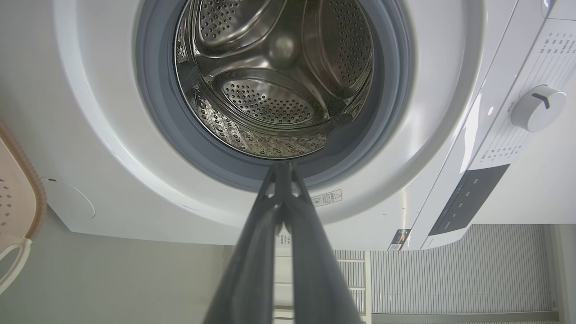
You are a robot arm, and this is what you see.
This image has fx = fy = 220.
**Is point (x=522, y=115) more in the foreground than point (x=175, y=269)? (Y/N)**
Y

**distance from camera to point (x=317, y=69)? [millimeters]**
631 mm

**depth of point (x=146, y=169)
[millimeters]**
367 mm

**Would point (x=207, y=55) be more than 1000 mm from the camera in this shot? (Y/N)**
N

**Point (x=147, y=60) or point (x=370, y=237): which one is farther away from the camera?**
point (x=370, y=237)

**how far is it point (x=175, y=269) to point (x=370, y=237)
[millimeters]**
924 mm

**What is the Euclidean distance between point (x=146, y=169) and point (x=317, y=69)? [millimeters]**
498 mm

